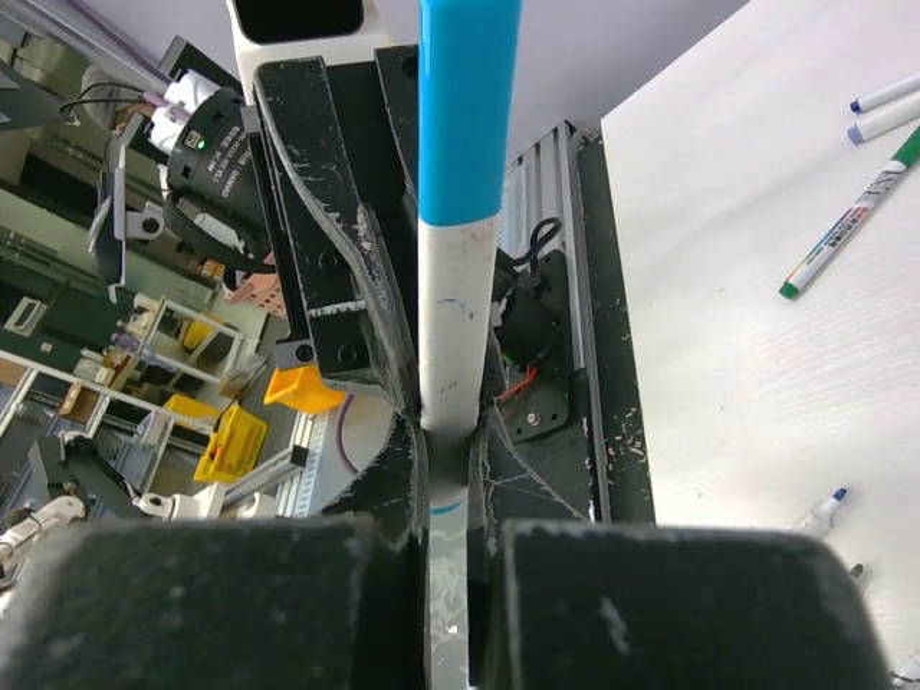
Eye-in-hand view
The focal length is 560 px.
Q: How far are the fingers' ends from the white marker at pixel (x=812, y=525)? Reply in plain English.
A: The white marker at pixel (x=812, y=525) is 25.0 centimetres away.
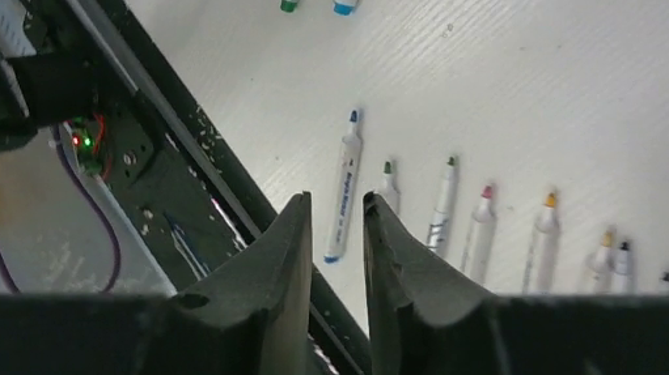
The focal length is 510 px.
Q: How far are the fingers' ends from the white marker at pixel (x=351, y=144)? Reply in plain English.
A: The white marker at pixel (x=351, y=144) is 17.5 centimetres away.
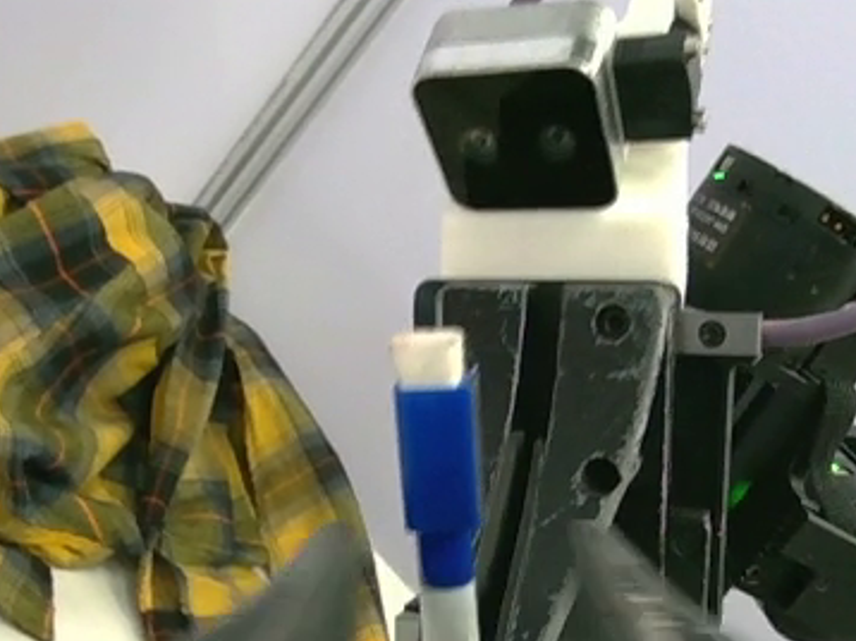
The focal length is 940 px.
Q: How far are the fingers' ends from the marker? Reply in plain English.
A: The marker is 2.7 centimetres away.
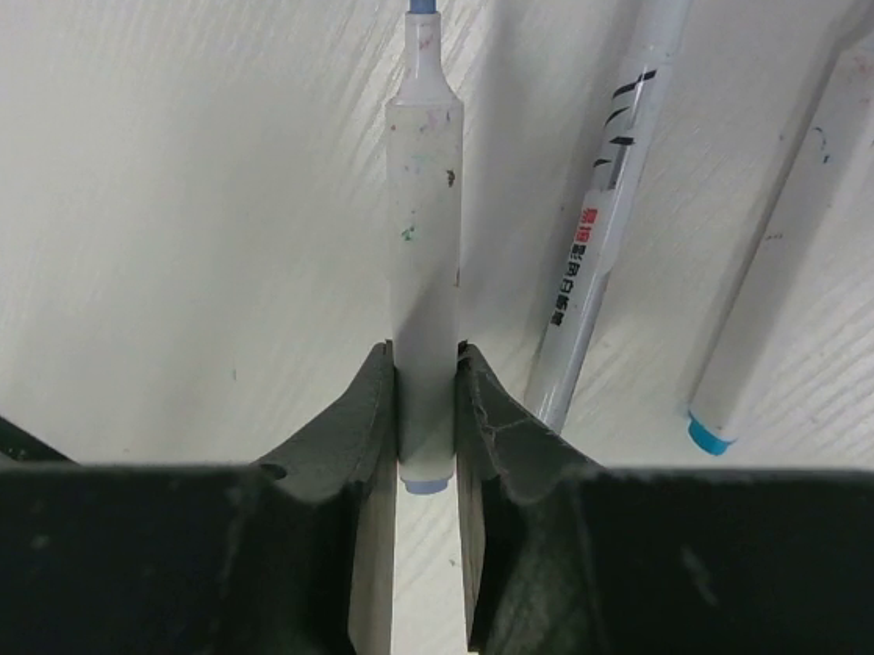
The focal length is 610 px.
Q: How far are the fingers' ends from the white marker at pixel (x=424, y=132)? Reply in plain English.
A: The white marker at pixel (x=424, y=132) is 6.3 centimetres away.
